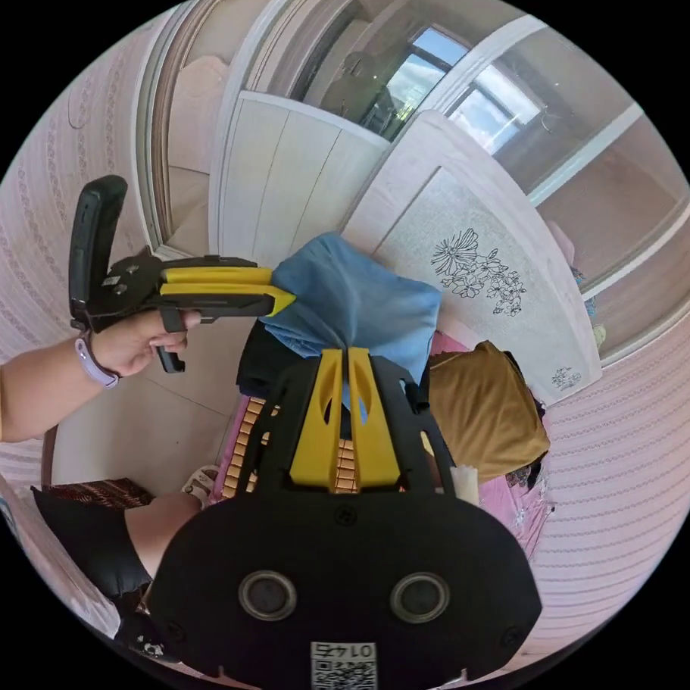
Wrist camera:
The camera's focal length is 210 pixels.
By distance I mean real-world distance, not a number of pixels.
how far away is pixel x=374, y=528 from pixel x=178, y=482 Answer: Approximately 85.3 centimeters
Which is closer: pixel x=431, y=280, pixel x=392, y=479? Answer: Pixel x=392, y=479
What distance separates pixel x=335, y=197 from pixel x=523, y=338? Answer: Approximately 95.3 centimeters
